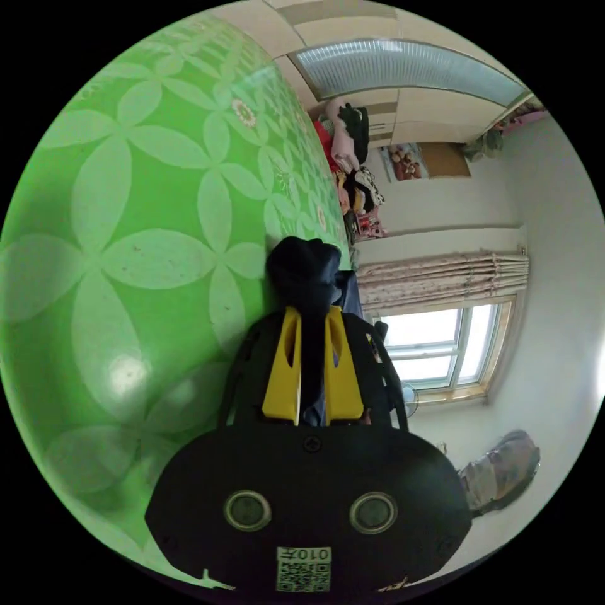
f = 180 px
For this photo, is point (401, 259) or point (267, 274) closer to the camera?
Comparing how far point (401, 259) and point (267, 274) are from the camera, the nearer is point (267, 274).
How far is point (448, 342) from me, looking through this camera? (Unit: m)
The photo places point (448, 342) at a depth of 3.03 meters.
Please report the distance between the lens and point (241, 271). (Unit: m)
From the lens, point (241, 271) is about 0.17 meters away.
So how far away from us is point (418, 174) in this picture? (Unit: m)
The estimated depth of point (418, 174) from the camera is 1.81 meters.
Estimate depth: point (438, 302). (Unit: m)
Looking through the camera, point (438, 302) is about 2.24 meters away.
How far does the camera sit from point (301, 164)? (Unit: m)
Along the camera's viewing axis, point (301, 164) is 0.37 meters out.
